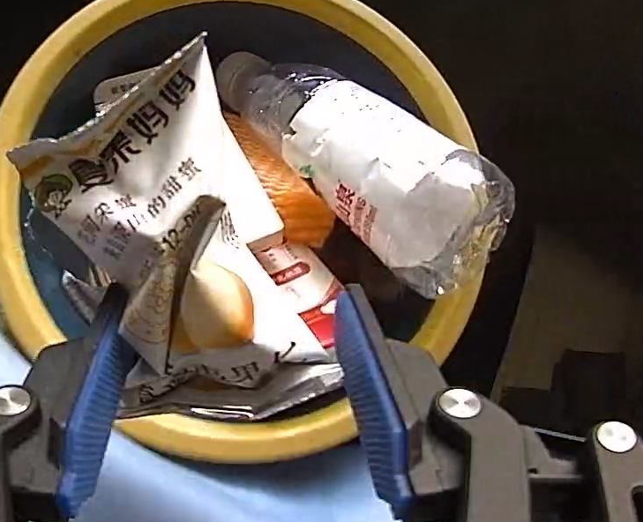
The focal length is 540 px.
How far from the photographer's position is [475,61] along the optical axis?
0.62 meters

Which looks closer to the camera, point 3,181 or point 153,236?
point 153,236

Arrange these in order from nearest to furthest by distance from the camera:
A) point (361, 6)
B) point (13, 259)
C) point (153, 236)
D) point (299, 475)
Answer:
1. point (153, 236)
2. point (13, 259)
3. point (299, 475)
4. point (361, 6)

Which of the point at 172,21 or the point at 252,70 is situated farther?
the point at 252,70

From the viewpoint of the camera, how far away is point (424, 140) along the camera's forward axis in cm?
20.9

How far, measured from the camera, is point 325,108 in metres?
0.23

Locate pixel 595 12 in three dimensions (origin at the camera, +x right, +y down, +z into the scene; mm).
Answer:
(293, -235, 464)

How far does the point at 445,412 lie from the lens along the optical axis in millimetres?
82

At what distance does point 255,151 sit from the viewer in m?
0.25

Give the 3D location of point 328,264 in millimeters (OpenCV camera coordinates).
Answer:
(3, 2, 255)

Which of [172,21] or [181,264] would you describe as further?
[172,21]

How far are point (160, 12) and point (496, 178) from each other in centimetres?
17.6

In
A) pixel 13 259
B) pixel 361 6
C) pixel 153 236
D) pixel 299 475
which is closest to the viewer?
pixel 153 236

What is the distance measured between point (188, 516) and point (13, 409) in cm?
10.7

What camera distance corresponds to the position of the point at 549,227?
0.98 metres

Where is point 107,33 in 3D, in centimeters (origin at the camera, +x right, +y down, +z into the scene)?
(-10.0, -10.6, 22.4)

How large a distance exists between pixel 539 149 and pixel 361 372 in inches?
29.29

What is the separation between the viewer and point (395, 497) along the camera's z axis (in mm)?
76

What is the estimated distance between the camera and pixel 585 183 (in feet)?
2.57

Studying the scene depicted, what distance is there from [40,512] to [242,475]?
160mm

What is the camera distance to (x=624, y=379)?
1.08 meters

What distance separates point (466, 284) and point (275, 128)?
0.367 ft

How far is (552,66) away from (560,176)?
263mm
